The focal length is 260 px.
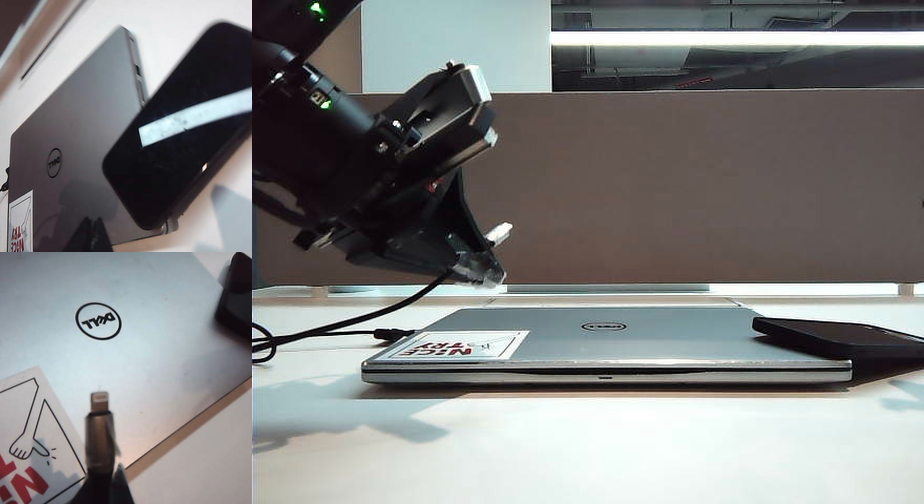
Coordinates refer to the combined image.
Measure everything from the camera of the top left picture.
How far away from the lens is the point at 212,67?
201 mm

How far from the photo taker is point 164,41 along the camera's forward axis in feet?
0.89

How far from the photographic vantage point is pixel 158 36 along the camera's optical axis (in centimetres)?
27.8

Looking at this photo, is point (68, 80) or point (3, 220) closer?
point (68, 80)

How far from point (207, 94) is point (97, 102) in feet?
0.47

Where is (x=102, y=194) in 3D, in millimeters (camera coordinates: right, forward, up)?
(-24, 261, -69)

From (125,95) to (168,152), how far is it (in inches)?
3.49

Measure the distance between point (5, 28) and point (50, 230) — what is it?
50.2 cm

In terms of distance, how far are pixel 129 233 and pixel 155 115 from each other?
105 mm

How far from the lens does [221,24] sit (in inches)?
8.18

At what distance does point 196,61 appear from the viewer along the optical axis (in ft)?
0.70

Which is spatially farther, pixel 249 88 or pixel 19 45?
pixel 19 45

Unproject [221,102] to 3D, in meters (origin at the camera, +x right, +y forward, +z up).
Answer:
(0.068, 0.188, 0.017)

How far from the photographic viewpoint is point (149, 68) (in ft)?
0.91

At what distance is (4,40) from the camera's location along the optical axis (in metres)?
0.65

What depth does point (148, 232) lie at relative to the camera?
21.0 centimetres

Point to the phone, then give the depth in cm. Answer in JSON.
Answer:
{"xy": [194, 123], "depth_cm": 19.6}

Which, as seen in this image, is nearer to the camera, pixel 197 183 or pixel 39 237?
pixel 197 183
